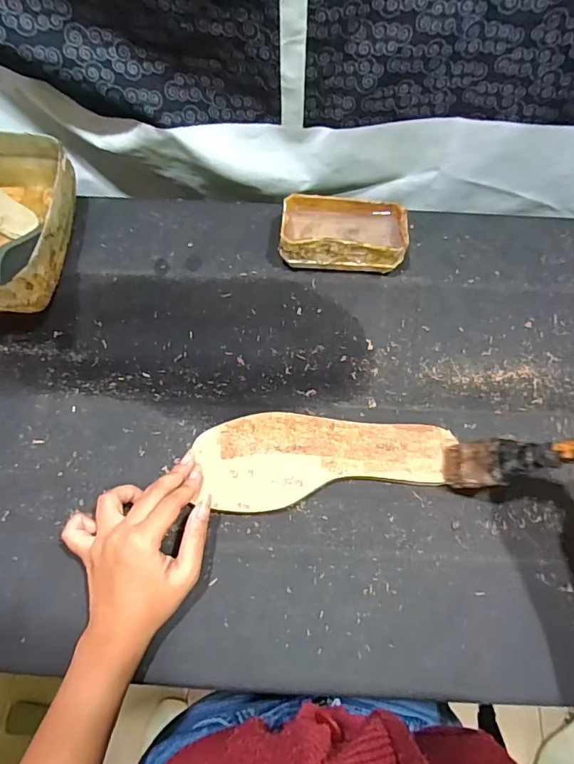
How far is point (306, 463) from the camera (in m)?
0.411
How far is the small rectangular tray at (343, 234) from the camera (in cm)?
49.1
